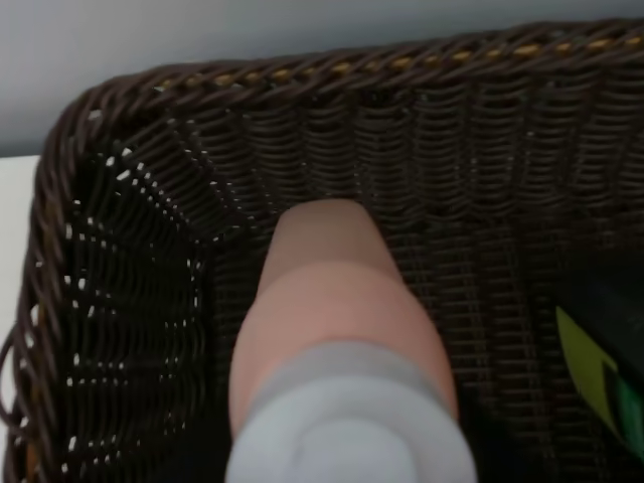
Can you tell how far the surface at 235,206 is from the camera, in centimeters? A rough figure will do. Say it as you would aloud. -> Twenty-seven centimetres.
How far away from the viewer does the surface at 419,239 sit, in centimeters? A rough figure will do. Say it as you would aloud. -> Twenty-seven centimetres.
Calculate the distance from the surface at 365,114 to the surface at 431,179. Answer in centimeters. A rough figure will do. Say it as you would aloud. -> Five centimetres.
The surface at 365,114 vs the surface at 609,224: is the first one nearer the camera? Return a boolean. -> True
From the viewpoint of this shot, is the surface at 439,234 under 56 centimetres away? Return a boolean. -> True
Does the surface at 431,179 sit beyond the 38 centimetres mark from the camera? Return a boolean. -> False
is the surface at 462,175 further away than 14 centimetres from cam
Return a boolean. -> True
